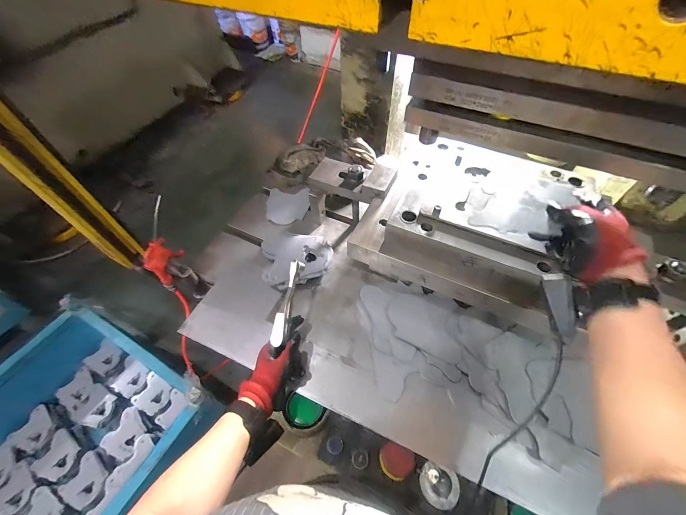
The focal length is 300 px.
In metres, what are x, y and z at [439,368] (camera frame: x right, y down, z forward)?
(0.174, 0.200, 0.536)

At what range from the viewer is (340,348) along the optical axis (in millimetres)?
588

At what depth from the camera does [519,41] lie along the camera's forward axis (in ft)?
0.605

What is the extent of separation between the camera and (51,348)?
1160mm

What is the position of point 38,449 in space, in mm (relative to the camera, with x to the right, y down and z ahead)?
(-1133, 717, 1105)

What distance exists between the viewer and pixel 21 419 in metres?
1.144

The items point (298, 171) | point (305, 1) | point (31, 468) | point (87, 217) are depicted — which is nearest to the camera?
point (305, 1)

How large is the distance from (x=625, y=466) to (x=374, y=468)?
38.8 cm

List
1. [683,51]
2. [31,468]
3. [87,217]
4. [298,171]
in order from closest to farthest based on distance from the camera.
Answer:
[683,51] → [87,217] → [298,171] → [31,468]

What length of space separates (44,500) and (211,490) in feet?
4.032

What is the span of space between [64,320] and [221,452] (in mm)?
1204

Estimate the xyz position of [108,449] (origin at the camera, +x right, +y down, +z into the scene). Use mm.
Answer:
(-884, 727, 1120)

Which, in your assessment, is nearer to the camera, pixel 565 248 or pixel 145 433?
pixel 565 248

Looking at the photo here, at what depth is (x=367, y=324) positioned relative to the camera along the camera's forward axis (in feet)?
1.953

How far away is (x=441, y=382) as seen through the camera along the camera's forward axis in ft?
1.752

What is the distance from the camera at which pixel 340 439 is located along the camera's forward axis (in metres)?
0.551

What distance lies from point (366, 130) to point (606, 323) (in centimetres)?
77.8

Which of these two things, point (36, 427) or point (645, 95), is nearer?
point (645, 95)

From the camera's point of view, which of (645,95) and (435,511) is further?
(435,511)

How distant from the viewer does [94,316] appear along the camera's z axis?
124.2cm

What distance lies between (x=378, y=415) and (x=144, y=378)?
1144mm

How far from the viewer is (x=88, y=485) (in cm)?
105.4

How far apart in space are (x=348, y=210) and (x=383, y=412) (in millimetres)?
484
